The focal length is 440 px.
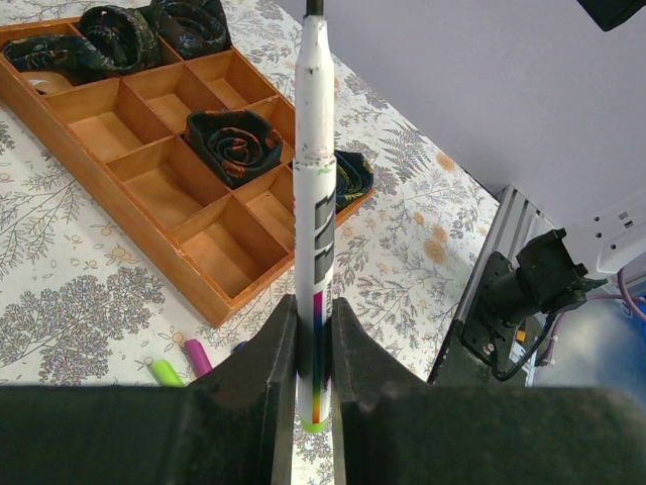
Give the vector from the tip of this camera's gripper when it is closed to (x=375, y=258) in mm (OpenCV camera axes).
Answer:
(70, -1, 404)

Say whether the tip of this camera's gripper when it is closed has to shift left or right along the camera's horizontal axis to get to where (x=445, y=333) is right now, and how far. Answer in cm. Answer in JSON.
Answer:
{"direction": "right", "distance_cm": 15.6}

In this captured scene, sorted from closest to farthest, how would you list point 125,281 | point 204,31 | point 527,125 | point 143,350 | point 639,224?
point 143,350 → point 125,281 → point 639,224 → point 204,31 → point 527,125

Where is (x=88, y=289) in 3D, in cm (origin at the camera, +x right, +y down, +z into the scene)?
(-19.9, 4.0, 36.6)

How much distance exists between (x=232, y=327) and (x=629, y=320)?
2.415 ft

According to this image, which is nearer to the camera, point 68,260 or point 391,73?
point 68,260

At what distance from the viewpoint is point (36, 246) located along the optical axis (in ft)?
1.193

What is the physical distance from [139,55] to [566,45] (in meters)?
0.612

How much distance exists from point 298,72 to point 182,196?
39.5 centimetres

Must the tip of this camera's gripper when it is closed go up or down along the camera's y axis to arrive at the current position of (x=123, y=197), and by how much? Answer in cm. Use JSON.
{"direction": "up", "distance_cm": 6.0}

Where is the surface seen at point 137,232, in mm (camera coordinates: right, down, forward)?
(-169, -9, 395)

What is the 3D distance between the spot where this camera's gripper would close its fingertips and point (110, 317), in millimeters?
279

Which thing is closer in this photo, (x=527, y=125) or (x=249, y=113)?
(x=249, y=113)

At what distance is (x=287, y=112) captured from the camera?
0.555 meters

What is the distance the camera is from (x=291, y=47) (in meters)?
0.720

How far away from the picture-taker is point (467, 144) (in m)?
0.820

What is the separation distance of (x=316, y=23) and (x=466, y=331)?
1.709ft

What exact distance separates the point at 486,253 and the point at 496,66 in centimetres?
31.6

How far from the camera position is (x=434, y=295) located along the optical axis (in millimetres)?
567

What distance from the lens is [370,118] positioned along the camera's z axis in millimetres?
721

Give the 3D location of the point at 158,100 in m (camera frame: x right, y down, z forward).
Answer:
(-0.193, -0.167, 0.509)

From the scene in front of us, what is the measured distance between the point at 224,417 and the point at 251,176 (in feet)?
1.408

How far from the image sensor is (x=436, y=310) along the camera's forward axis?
0.556 meters

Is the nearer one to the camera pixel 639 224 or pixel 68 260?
pixel 68 260

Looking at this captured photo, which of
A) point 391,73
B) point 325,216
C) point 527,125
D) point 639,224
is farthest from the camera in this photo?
point 391,73

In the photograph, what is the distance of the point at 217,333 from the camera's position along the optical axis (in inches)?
15.76

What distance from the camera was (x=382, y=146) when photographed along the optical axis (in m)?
0.692
